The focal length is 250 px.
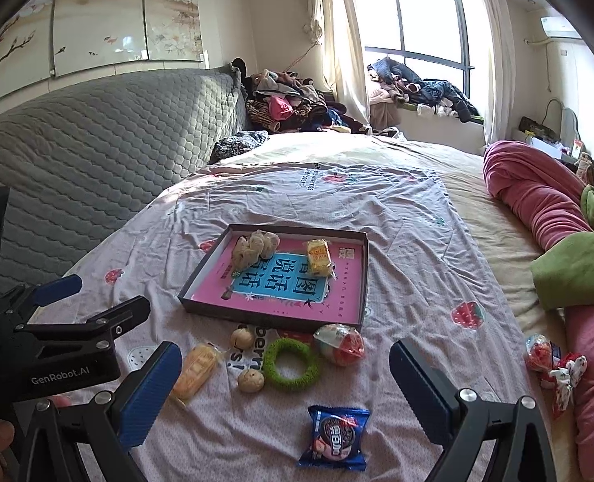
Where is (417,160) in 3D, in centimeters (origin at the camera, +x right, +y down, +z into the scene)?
(56.7, -39.2, 105.1)

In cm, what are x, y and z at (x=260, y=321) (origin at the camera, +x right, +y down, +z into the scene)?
(-5.5, 12.1, 36.2)

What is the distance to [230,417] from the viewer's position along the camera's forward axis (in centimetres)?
23.3

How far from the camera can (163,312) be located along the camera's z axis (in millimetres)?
389

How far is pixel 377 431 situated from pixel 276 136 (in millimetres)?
1677

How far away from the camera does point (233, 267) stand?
1.589 ft

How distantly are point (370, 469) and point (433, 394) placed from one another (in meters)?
0.214

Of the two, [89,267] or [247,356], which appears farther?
[89,267]

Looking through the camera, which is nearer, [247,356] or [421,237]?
[247,356]

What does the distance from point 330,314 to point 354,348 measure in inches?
3.91

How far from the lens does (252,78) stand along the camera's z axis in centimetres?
184.5

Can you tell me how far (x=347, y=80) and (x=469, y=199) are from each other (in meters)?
1.993

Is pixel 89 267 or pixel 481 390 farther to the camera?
pixel 89 267

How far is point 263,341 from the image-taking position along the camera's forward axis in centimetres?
34.5

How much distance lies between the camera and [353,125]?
2030 mm

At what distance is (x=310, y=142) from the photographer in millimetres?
1358

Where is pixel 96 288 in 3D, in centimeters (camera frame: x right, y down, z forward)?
(-46.3, 9.5, 43.4)

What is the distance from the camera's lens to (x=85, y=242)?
23.11 inches

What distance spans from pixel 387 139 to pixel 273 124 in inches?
31.55

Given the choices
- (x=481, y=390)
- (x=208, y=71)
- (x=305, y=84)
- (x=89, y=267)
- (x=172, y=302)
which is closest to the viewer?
(x=481, y=390)

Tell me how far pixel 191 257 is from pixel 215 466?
427 mm

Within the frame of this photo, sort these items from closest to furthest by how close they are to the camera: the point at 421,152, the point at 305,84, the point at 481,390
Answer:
1. the point at 481,390
2. the point at 421,152
3. the point at 305,84

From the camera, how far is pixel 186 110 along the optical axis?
107.4cm
